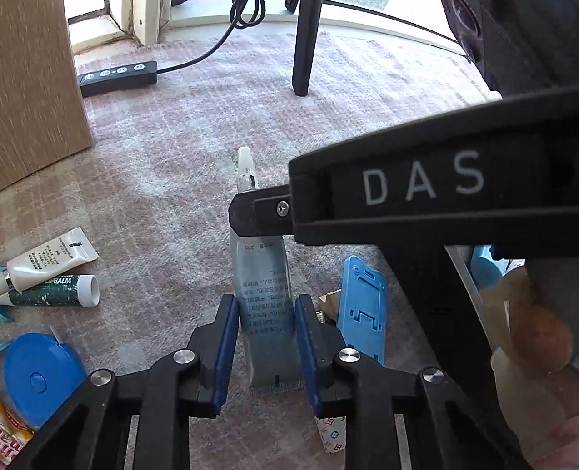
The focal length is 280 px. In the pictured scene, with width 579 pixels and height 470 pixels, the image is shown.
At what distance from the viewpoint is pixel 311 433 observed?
12.4cm

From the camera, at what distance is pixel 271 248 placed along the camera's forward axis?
10.9cm

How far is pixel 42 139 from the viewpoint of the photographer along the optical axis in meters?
0.107

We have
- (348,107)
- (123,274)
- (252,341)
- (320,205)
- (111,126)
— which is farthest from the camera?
(348,107)

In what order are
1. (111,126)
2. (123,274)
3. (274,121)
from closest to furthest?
(123,274) → (111,126) → (274,121)

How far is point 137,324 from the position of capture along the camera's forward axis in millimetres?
117

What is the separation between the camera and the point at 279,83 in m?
0.219

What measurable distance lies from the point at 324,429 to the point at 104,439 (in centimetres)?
11.4

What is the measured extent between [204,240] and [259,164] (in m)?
0.065

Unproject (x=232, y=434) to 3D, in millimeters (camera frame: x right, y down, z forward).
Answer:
(-26, 101, 112)

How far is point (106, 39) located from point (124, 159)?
0.159 meters

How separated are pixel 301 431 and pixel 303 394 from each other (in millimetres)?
22

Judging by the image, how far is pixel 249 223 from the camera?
103mm

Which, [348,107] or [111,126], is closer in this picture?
[111,126]

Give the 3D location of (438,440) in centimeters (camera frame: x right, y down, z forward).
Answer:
(3.7, 4.8, 4.5)

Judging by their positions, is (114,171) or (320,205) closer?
(320,205)

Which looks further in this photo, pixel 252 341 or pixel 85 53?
pixel 85 53

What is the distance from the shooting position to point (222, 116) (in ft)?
0.600

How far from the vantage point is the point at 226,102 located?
0.190 metres

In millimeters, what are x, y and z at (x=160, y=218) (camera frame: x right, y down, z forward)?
(-71, -9, 142)

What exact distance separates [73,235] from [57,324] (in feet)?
0.161

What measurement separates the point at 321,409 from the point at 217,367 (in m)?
0.033

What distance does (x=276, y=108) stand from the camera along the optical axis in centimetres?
20.4
